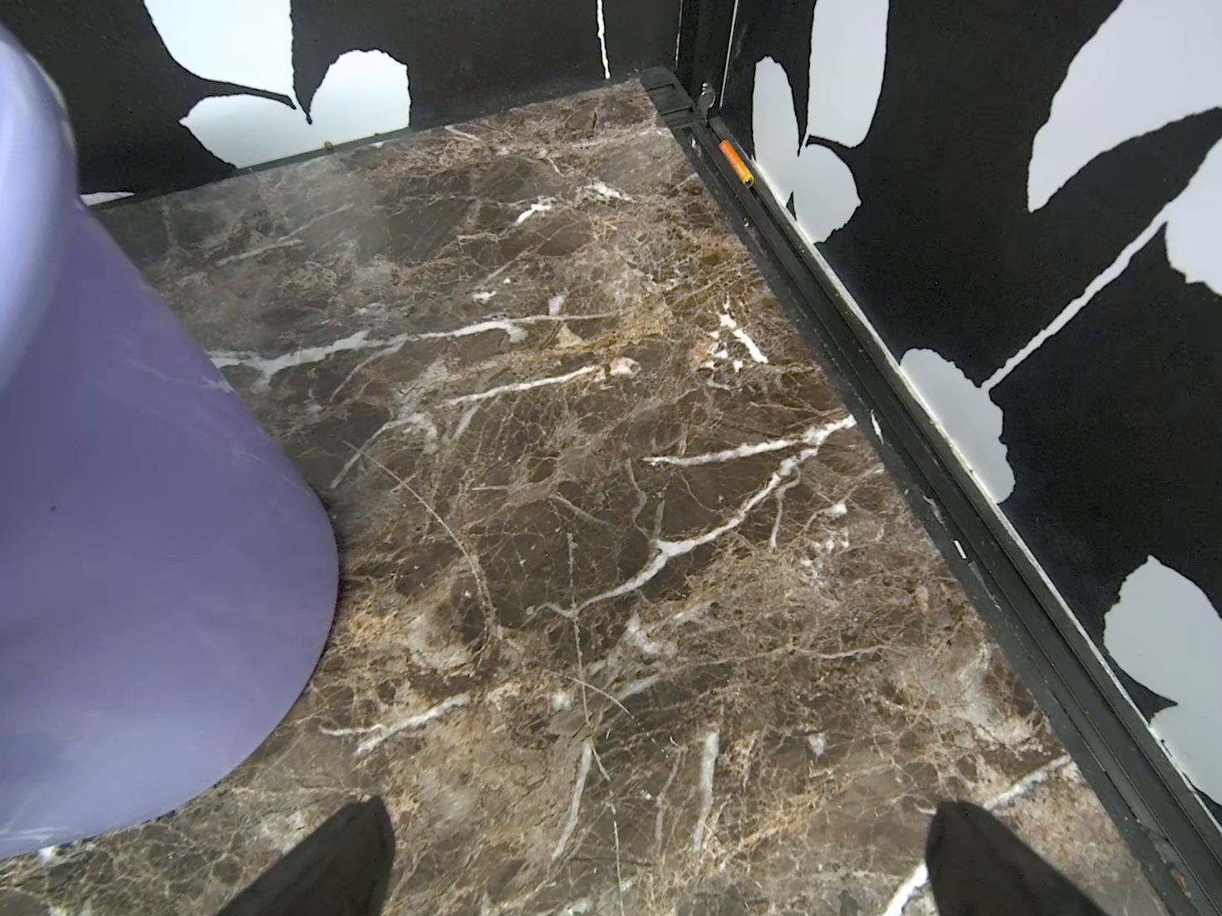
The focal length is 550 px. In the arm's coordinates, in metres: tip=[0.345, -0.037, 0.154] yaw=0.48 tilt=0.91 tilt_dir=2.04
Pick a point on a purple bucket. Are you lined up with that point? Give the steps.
Purple bucket: pixel (103, 550)
Where the gripper would land, going straight down: (652, 804)
Error right in the image: about -0.133 m
Error up in the image: about 0.052 m
Image right, in the arm's axes = (cos(yaw), sin(yaw)) = (cos(0.48), sin(0.48)) = (0.887, 0.462)
Image up, in the arm's axes = (-sin(yaw), cos(yaw)) = (-0.462, 0.887)
Move = error right * image right + error up * image up = -0.133 * (0.887, 0.462) + 0.052 * (-0.462, 0.887) = (-0.142, -0.015) m
Target = tip + move = (0.345, -0.037) + (-0.142, -0.015) = (0.203, -0.052) m
Distance to move = sqrt((-0.142)^2 + (-0.015)^2) = 0.143 m
Lined up (within 0.02 m)? 0.143 >= 0.02, so no
